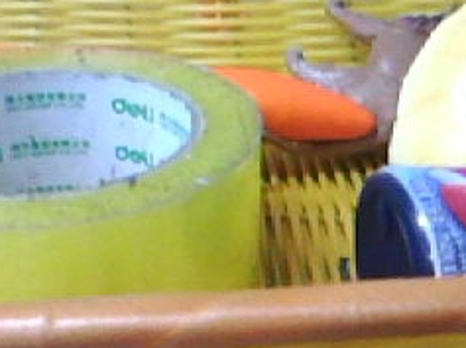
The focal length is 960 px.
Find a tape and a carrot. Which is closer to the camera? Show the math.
Tape: at (81, 170), depth ≈ 29.1 cm
Carrot: at (303, 111), depth ≈ 32.5 cm
Comparison: 29.1 < 32.5
Closer to the camera: tape
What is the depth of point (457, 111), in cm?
29.2
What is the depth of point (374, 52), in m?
0.36
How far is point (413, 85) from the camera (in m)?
0.32
